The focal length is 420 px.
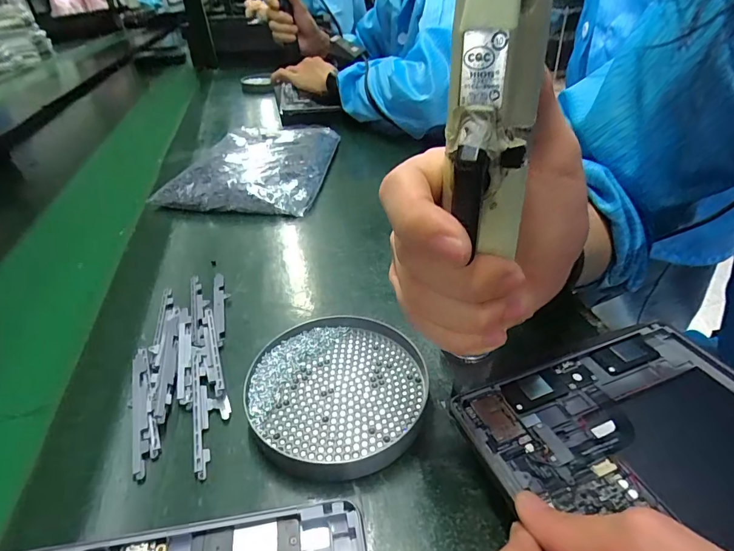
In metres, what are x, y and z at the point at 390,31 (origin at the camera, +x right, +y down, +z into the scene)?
(0.052, -0.531, 0.912)

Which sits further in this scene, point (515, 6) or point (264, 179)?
point (264, 179)

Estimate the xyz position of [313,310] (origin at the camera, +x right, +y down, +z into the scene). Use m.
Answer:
(-0.045, 0.030, 0.349)

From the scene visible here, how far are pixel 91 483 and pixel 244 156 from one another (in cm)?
39.6

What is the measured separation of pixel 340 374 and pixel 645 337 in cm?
20.4

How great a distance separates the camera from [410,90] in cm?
60.9

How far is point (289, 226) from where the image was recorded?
0.467m

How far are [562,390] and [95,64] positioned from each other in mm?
2365

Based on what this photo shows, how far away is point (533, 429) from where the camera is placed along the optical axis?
0.227m

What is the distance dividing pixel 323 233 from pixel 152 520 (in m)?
0.289

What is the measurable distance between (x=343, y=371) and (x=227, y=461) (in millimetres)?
89

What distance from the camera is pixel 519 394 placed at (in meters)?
0.245

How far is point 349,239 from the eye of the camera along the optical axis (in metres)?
0.439

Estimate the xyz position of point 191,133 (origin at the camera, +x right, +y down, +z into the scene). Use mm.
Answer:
(-327, -265, 782)

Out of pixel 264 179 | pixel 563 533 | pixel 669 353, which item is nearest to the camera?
pixel 563 533

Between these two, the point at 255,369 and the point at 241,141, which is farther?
the point at 241,141

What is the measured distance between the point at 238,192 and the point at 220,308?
7.25 inches

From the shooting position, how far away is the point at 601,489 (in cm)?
20.0

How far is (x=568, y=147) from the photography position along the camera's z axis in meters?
0.174

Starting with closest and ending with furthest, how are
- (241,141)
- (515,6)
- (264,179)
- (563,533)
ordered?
(515,6)
(563,533)
(264,179)
(241,141)

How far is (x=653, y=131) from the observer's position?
0.937 feet

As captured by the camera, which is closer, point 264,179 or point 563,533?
point 563,533

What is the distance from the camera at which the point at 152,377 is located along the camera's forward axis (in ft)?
0.938
